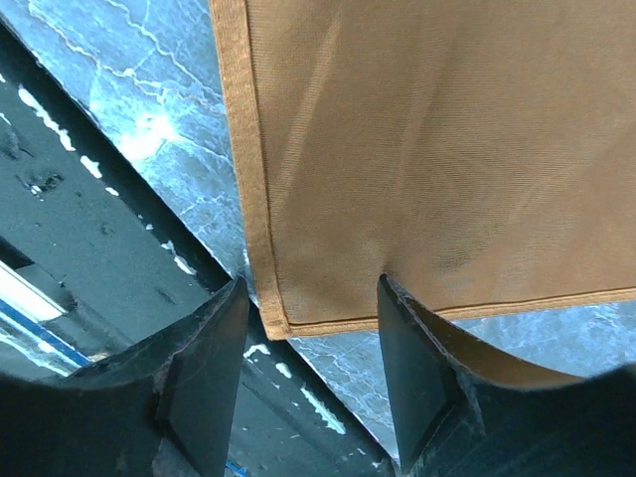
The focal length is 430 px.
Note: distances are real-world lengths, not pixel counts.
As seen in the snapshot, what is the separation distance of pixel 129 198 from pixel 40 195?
2.4 centimetres

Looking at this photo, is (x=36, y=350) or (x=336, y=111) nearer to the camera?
(x=336, y=111)

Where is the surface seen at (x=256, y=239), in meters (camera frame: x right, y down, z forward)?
(-0.019, 0.000, 0.136)

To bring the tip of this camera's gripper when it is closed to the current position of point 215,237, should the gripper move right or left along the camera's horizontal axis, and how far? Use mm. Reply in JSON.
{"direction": "left", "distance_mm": 30}

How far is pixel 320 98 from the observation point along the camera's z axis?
112mm

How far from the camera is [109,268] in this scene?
0.453 ft

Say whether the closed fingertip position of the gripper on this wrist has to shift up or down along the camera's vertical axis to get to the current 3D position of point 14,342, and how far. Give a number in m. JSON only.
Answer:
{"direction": "down", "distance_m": 0.019}

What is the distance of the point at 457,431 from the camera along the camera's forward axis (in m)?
0.064

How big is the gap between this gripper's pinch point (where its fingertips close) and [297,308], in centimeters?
1.3

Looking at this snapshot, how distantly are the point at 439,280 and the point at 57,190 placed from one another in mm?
127

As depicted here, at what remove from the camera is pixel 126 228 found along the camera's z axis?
130 mm

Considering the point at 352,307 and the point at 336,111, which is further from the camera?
the point at 352,307

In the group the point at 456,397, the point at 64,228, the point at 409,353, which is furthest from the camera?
the point at 64,228

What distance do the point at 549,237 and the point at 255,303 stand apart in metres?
0.106

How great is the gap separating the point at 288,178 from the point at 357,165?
0.020 meters

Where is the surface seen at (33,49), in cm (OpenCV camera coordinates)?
(-6.6, -4.4, 9.9)

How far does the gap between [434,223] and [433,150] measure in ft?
0.086

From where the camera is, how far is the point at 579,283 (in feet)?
0.543

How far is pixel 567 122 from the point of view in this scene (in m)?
0.124

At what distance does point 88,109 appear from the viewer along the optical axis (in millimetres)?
108

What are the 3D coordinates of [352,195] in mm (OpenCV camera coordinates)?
(10, -13, 131)

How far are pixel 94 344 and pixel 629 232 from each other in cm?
19.8

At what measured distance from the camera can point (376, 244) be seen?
0.144 metres

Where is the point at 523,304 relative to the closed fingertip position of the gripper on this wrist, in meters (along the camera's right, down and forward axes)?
(0.083, 0.009, 0.019)

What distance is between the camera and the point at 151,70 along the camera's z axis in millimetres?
104

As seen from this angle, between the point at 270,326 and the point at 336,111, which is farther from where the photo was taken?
the point at 270,326

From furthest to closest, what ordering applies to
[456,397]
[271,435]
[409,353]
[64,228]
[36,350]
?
1. [271,435]
2. [36,350]
3. [64,228]
4. [409,353]
5. [456,397]
